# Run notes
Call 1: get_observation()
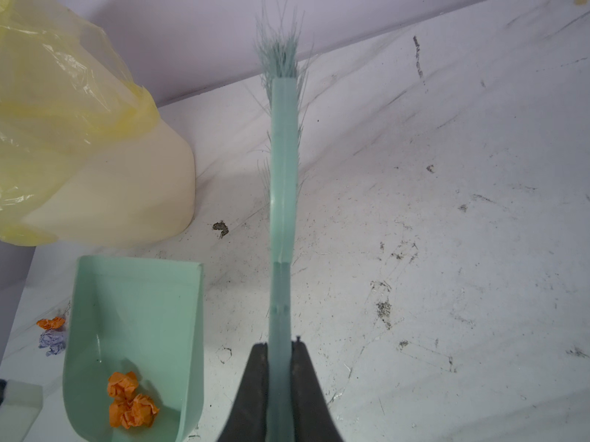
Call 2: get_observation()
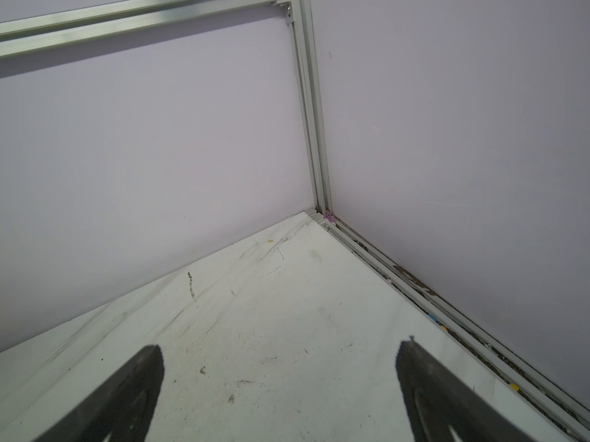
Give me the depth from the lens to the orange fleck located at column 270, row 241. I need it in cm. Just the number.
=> 50.9
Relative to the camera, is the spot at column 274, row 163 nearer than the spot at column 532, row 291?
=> no
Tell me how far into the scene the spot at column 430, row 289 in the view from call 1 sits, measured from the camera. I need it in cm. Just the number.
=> 28.5
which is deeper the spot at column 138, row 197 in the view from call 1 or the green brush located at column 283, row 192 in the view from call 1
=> spot at column 138, row 197 in the view from call 1
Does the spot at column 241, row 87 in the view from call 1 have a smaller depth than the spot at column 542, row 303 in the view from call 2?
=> no
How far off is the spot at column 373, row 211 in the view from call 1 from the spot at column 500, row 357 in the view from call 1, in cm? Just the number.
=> 17.7
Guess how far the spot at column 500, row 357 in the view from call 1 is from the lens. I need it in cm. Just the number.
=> 25.4
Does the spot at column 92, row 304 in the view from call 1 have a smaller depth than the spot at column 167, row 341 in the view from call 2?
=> yes
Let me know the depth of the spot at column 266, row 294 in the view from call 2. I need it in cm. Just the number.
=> 40.4
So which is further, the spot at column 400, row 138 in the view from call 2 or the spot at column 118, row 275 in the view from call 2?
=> spot at column 118, row 275 in the view from call 2
